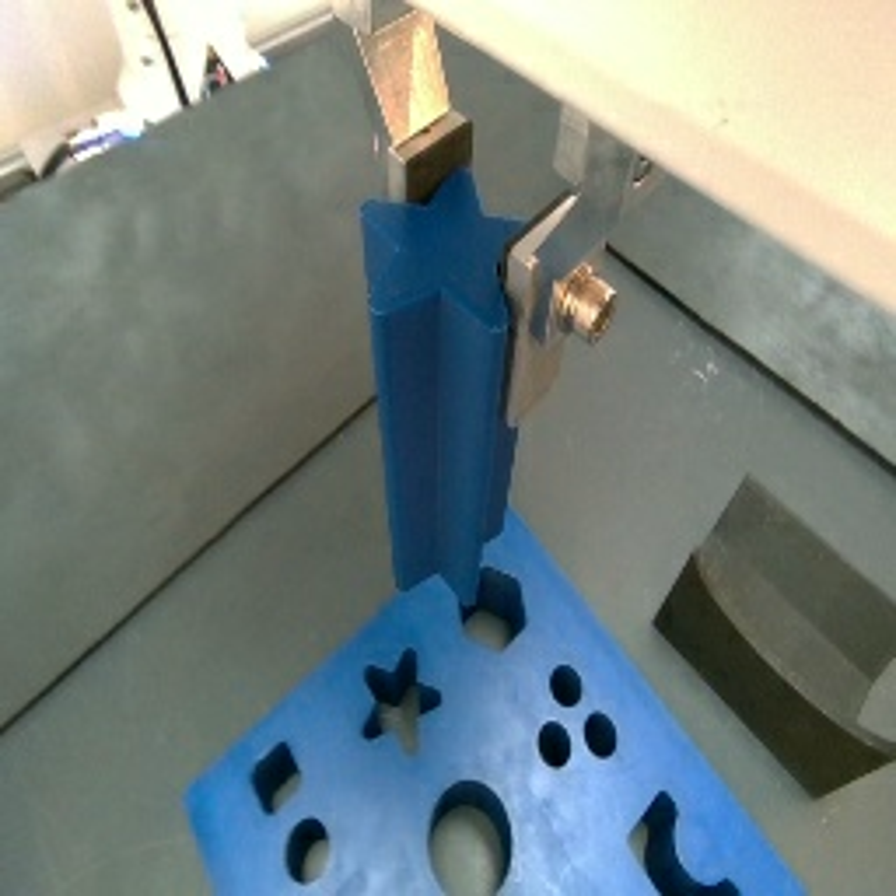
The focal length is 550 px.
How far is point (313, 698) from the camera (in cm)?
30.9
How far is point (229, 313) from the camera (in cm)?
40.2
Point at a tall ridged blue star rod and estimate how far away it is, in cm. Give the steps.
Position in the image: (428, 407)
Edges: (374, 390), (507, 380)
Apparent size = √((507 - 374)² + (390 - 380)²) = 133 px
Physical size ≈ 3.1 cm
Distance from the camera = focal length × physical size / apparent size = 550 × 3.1 / 133 = 12.8 cm
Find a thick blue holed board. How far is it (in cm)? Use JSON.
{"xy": [316, 799], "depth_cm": 28.5}
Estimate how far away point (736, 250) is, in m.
0.495
